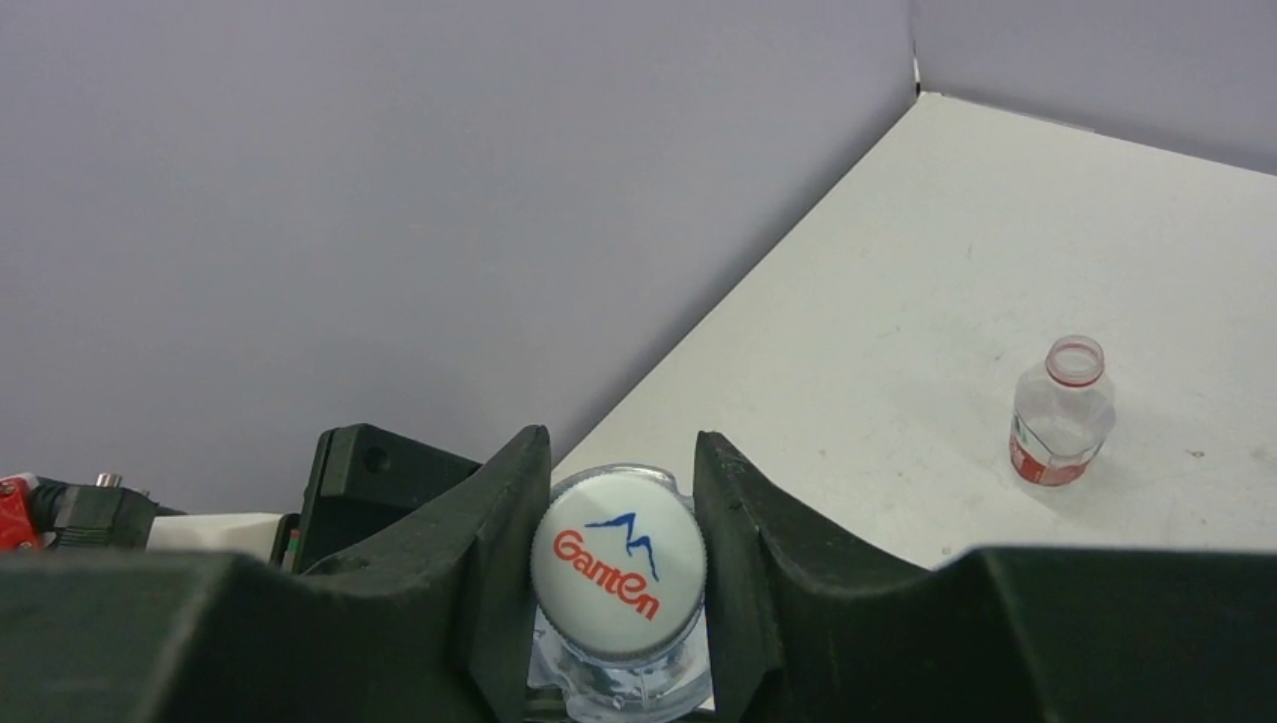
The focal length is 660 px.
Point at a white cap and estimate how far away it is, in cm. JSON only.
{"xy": [618, 546], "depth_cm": 11.1}
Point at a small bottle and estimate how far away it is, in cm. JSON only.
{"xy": [1066, 417], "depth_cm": 43.8}
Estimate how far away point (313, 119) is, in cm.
44.8
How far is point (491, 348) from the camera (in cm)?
62.9
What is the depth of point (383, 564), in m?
0.07
